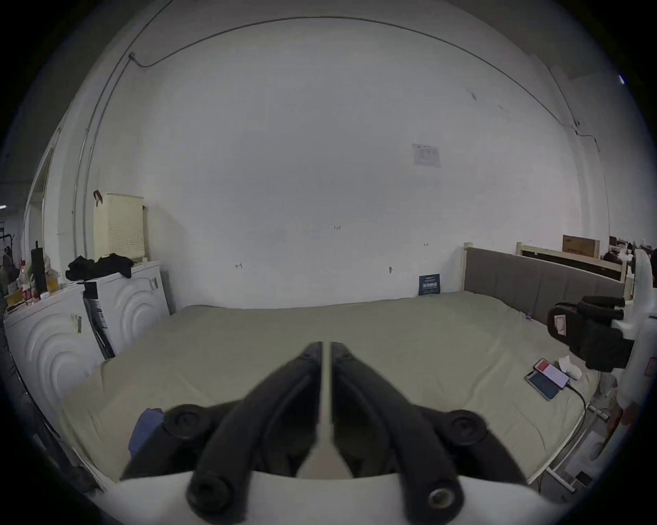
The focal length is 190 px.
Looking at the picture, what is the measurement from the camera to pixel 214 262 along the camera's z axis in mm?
1152

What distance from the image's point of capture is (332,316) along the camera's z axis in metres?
0.998

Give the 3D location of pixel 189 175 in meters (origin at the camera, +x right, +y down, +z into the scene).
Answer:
(-0.984, -0.619, 1.049)

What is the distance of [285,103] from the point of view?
101.8cm

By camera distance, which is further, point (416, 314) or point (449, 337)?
point (416, 314)

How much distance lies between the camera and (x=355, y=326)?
0.870 metres

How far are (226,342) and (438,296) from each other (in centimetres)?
123.6

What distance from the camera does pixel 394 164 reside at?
1131 mm

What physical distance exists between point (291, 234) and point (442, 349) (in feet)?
3.261

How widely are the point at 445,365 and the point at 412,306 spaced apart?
525 mm

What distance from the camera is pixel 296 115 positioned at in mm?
1040

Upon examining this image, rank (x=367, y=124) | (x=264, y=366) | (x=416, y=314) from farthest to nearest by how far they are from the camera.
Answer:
1. (x=367, y=124)
2. (x=416, y=314)
3. (x=264, y=366)

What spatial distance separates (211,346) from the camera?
67.7 cm

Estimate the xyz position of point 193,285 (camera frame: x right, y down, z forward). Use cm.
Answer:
(-96.1, 15.5, 116.3)

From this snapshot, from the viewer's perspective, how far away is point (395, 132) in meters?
1.095

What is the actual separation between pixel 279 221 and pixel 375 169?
690 mm

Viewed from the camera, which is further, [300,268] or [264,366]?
[300,268]

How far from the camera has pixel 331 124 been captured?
3.498 ft

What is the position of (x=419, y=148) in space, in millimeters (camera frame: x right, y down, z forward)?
(636, -815, 1119)

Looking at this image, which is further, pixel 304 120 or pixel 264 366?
pixel 304 120

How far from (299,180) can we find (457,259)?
1.250m

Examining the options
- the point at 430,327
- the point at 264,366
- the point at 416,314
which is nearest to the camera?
the point at 264,366

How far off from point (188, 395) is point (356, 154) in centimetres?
143.7
